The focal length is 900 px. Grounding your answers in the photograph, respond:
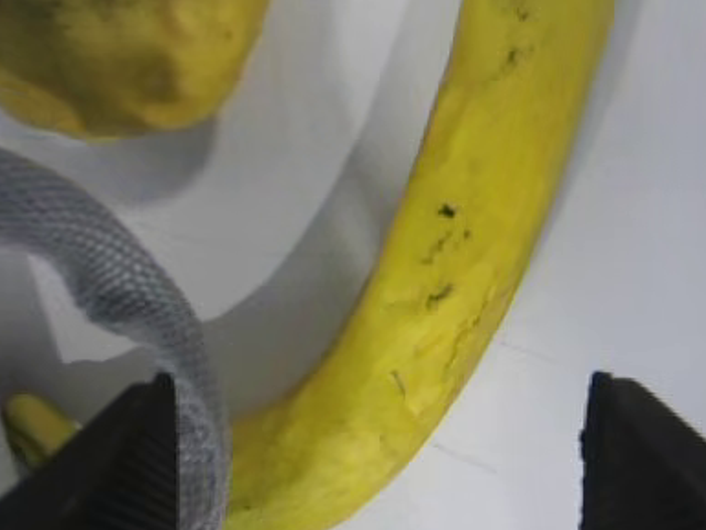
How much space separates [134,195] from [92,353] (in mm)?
50

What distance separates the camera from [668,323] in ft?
0.804

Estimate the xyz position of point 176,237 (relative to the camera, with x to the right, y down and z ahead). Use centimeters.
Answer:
(-5.2, -0.8, 26.7)

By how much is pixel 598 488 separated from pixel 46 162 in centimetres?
20.9

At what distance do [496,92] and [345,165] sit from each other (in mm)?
56

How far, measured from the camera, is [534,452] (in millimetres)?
256

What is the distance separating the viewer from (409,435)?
229 millimetres

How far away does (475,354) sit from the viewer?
0.229 metres

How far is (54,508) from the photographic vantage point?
0.288ft

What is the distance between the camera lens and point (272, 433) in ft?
0.789

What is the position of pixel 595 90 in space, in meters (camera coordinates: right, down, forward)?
(0.065, -0.047, 0.240)

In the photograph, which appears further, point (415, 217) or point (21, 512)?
point (415, 217)

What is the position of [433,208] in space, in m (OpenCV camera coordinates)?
(0.020, -0.014, 0.220)

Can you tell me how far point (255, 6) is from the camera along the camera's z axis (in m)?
0.210

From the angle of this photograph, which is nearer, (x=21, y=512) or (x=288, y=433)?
(x=21, y=512)

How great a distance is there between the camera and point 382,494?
26.6 cm

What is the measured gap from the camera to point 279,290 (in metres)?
0.263

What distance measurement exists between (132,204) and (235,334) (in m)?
0.049

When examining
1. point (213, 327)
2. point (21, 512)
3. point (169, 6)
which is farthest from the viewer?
point (213, 327)

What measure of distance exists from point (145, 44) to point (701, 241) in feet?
0.497

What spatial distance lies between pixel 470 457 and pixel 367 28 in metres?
0.125

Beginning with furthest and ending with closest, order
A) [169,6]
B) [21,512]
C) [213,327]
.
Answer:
1. [213,327]
2. [169,6]
3. [21,512]

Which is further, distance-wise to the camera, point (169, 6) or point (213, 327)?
point (213, 327)
